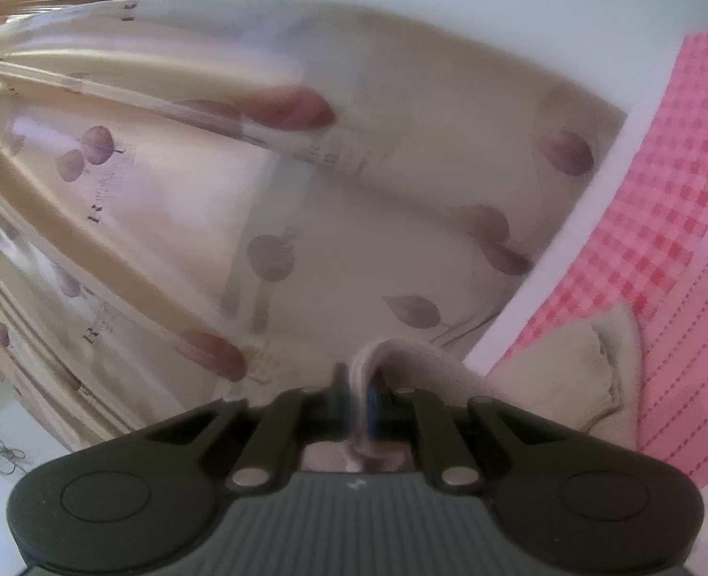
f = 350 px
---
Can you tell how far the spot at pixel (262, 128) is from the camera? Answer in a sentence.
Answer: Measured from the camera, the spot at pixel (262, 128) is 38.3 centimetres away.
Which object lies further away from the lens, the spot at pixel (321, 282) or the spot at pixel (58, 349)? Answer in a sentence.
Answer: Of the spot at pixel (321, 282) and the spot at pixel (58, 349), the camera is farther from the spot at pixel (58, 349).
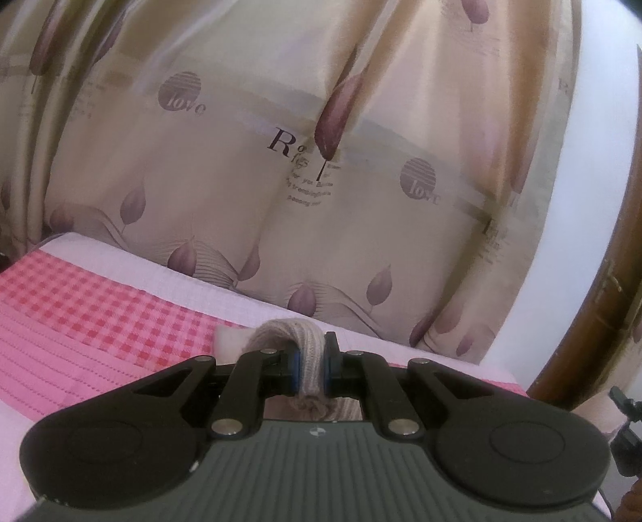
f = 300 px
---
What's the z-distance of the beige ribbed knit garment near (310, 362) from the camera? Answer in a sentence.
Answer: From the viewpoint of this photo, the beige ribbed knit garment near (310, 362) is 11.4 centimetres away.
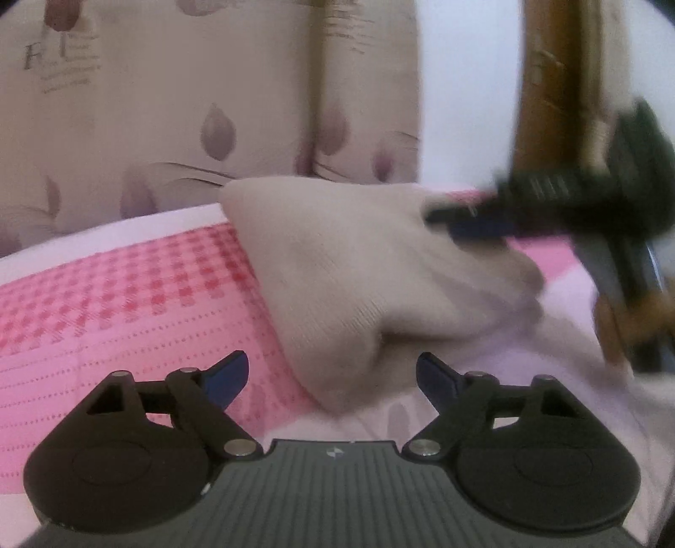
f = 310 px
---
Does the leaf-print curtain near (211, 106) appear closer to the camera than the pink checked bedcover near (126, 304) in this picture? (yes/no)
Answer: no
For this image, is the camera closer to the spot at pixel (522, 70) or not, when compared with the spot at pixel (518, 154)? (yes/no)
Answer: yes
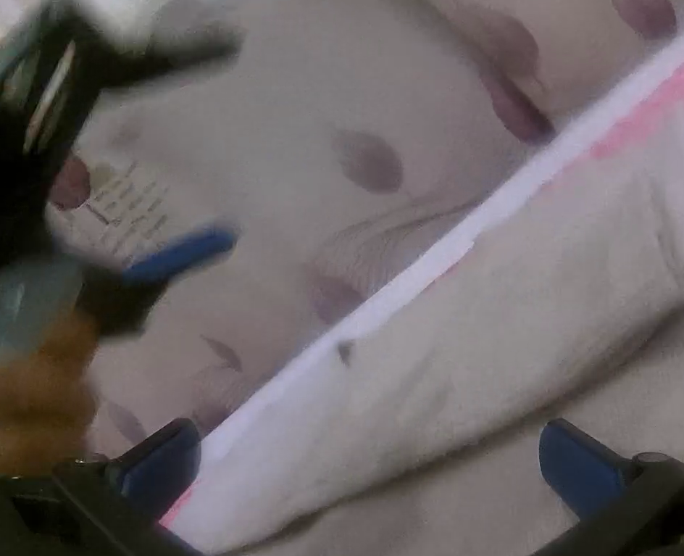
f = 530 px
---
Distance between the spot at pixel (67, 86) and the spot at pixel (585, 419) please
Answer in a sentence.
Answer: The spot at pixel (67, 86) and the spot at pixel (585, 419) sit about 21.5 centimetres from each other.
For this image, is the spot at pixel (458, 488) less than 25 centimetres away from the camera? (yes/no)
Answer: yes
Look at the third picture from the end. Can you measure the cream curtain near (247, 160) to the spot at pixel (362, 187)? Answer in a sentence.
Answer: The real-world distance between the cream curtain near (247, 160) and the spot at pixel (362, 187) is approximately 20.6 centimetres.
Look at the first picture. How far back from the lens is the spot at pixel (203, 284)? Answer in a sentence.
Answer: From the lens, the spot at pixel (203, 284) is about 57.4 centimetres away.
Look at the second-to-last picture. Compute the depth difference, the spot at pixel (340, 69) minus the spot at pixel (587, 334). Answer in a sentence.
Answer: Subtracting the depth of the spot at pixel (587, 334) from that of the spot at pixel (340, 69) gives 19.0 centimetres.
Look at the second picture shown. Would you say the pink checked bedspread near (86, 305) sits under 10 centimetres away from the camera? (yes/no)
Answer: no
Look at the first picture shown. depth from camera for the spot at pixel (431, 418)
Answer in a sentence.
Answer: From the lens, the spot at pixel (431, 418) is about 7.7 centimetres away.
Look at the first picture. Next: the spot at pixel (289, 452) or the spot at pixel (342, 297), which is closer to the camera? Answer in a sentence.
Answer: Of the spot at pixel (289, 452) and the spot at pixel (342, 297), the shallower in depth is the spot at pixel (289, 452).
